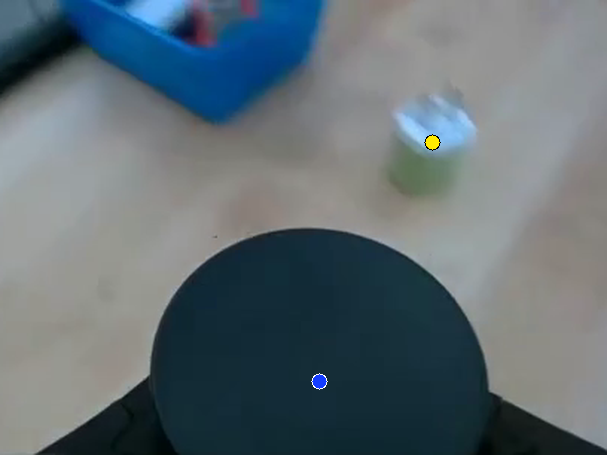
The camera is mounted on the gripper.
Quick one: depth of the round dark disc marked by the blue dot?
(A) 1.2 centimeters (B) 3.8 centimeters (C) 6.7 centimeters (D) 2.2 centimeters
C
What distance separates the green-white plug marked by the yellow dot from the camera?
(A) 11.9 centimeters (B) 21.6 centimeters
B
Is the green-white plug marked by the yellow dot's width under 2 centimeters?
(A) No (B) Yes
A
